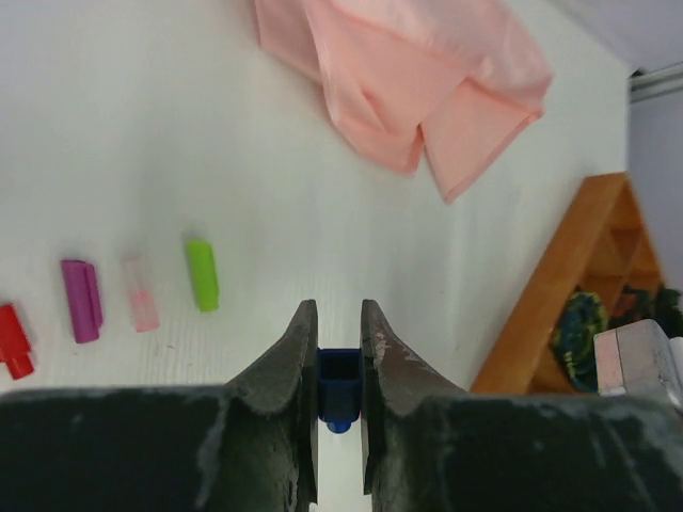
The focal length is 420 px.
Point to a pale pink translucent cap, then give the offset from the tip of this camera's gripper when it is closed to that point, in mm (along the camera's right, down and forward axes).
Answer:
(138, 308), offset (-111, 10, 75)

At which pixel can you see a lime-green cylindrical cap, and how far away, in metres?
(202, 275), 0.239 metres

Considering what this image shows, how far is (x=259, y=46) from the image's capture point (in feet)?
0.870

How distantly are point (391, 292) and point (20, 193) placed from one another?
0.243 metres

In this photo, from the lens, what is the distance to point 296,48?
25.9 cm

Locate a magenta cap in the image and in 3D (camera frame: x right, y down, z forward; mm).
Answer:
[81,301], at (-131, 23, 202)

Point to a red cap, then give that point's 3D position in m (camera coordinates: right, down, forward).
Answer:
(13, 344), at (-0.152, 0.040, 0.187)

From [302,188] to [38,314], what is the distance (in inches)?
6.46

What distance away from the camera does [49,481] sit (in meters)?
0.030

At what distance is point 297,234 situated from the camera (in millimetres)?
283

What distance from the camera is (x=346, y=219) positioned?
1.008 ft

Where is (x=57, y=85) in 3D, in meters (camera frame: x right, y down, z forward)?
(-0.143, -0.083, 0.202)

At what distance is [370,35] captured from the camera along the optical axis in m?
0.275

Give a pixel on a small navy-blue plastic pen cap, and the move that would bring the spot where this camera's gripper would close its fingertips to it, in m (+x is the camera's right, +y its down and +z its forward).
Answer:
[339, 379], offset (0.000, 0.015, -0.033)

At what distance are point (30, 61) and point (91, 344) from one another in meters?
0.140

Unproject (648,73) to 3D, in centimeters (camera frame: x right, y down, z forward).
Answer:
(45.8, -27.8, 62.8)

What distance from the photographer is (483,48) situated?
1.148ft

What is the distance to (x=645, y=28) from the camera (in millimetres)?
527

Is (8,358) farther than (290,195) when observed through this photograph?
No

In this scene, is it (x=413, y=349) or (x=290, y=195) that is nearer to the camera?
(x=290, y=195)

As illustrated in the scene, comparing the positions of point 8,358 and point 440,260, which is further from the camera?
point 440,260

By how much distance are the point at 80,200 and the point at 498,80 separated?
0.339 m
